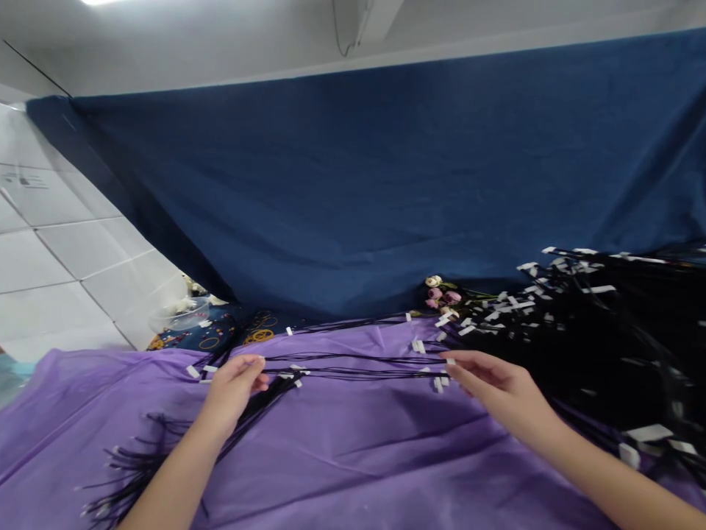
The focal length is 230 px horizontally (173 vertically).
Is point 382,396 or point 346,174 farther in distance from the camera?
point 346,174

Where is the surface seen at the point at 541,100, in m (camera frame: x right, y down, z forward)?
(0.387, -0.456, 0.537)

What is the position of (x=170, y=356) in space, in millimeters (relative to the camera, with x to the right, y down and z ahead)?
(-395, 264, 450)

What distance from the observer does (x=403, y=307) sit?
0.560m

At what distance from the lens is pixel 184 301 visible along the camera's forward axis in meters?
0.660

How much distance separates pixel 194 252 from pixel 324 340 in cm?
41.1

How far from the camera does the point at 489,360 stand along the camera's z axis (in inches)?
11.69

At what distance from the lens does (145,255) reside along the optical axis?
0.551m

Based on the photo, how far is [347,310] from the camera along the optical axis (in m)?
0.530

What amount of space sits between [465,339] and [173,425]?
0.508m

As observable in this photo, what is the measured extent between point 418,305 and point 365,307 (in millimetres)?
126

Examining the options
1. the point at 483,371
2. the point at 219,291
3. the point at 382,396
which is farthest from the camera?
the point at 219,291

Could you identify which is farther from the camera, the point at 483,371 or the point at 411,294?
the point at 411,294

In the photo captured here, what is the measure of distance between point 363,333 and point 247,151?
564mm

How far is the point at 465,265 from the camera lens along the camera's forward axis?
594 mm

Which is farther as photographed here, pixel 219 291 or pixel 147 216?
pixel 219 291

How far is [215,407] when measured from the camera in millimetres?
251

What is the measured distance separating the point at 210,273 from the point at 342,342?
40.4cm

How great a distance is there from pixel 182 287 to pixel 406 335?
0.702 meters

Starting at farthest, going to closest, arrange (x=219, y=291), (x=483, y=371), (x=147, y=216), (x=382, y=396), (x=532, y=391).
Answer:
1. (x=219, y=291)
2. (x=147, y=216)
3. (x=382, y=396)
4. (x=483, y=371)
5. (x=532, y=391)

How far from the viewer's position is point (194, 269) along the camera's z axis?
0.546 metres

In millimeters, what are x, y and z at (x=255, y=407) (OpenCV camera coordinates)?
(-151, 290, 341)

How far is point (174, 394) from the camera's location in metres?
0.356
